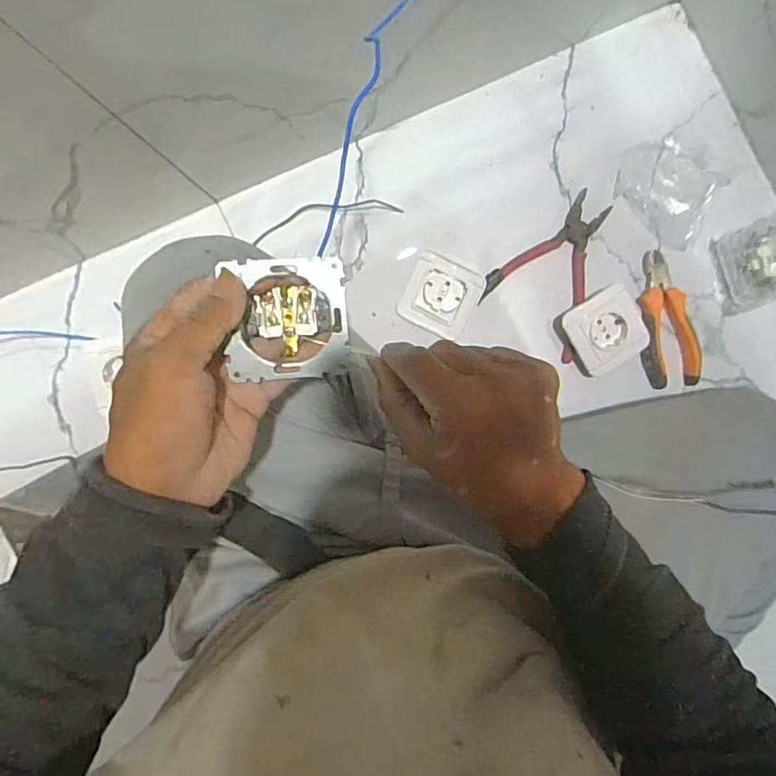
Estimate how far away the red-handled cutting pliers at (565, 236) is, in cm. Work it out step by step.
Opposite edges: (607, 207), (568, 363)
Physical size across the line of sight ~ 17.8 cm
Size in the image = sqrt((607 - 568)**2 + (363 - 207)**2) = 161 px
Focal length ~ 540 px
Depth = focal length * physical size / size in the image = 540 * 17.8 / 161 = 59.7 cm
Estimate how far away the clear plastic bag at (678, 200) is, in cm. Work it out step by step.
Opposite edges: (620, 161), (702, 216)
Physical size across the line of sight ~ 11.2 cm
Size in the image = sqrt((702 - 620)**2 + (216 - 161)**2) = 99 px
Depth = focal length * physical size / size in the image = 540 * 11.2 / 99 = 61.1 cm
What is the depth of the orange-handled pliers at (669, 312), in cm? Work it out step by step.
Opposite edges: (648, 251), (664, 389)
Physical size across the line of sight ~ 15.6 cm
Size in the image = sqrt((664 - 648)**2 + (389 - 251)**2) = 139 px
Depth = focal length * physical size / size in the image = 540 * 15.6 / 139 = 60.6 cm
